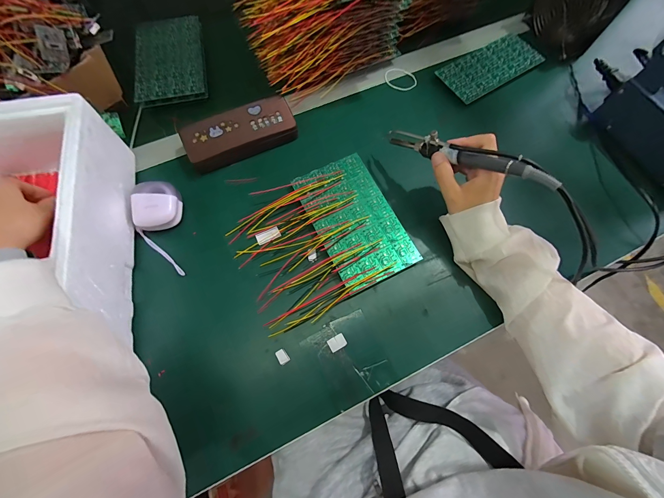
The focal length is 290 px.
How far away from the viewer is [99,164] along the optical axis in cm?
32.3

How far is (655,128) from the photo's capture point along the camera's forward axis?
38.8 centimetres

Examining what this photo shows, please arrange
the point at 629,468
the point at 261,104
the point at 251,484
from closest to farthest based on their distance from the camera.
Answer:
the point at 629,468 → the point at 261,104 → the point at 251,484

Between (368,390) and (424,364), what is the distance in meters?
0.071

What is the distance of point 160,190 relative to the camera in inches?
14.42

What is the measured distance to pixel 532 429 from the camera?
0.369 m

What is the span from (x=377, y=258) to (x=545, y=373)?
21.2cm

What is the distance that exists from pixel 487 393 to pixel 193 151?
1.716 feet

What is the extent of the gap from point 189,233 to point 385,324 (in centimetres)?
27.4

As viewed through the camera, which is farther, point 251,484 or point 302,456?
point 251,484

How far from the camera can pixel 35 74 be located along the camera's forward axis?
348 mm

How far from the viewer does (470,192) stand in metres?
0.327

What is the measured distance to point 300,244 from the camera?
370mm

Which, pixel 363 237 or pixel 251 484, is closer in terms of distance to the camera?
pixel 363 237

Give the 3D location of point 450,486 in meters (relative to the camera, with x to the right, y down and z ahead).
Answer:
(0.117, 0.234, 0.287)

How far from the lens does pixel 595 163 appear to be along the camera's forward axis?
43.0 cm

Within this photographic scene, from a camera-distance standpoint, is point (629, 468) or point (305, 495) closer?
point (629, 468)

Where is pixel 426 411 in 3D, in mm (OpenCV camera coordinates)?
(120, 206, 369)

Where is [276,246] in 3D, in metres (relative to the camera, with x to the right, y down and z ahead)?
(-0.071, -0.003, 0.372)

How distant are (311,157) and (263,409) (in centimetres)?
33.6

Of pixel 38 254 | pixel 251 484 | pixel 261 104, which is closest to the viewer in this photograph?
pixel 38 254

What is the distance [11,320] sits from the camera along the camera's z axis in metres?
0.184
